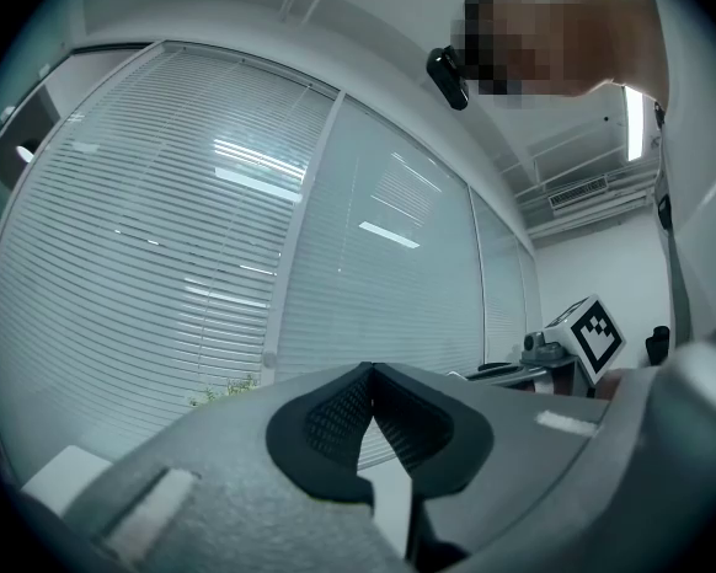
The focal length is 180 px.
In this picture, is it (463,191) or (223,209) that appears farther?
(463,191)

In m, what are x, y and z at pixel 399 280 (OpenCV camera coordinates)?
(0.151, -0.020, 0.670)

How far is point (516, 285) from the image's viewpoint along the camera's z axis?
133.8 cm

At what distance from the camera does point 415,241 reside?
0.75 meters

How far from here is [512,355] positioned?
3.630ft

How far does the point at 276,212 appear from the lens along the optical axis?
492 mm

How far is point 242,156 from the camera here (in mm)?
454

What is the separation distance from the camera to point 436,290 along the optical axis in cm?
76.0

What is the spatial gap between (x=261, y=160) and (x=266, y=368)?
0.61 meters

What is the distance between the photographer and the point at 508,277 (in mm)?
1257

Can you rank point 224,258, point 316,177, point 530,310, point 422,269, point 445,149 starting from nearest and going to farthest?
point 224,258 < point 316,177 < point 422,269 < point 445,149 < point 530,310

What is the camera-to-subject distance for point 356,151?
0.67m

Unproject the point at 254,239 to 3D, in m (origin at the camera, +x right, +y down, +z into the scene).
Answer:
(-0.279, -0.124, 0.454)

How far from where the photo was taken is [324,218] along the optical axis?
0.56 meters

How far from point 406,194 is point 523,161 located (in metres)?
2.22

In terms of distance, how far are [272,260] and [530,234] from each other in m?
3.21

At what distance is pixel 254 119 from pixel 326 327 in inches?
30.28

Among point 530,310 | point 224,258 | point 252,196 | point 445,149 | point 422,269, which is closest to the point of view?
point 224,258

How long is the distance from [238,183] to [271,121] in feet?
1.05

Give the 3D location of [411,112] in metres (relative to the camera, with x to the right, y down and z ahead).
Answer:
(0.358, -1.197, 0.945)

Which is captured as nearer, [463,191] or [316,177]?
[316,177]

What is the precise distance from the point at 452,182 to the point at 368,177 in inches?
28.19
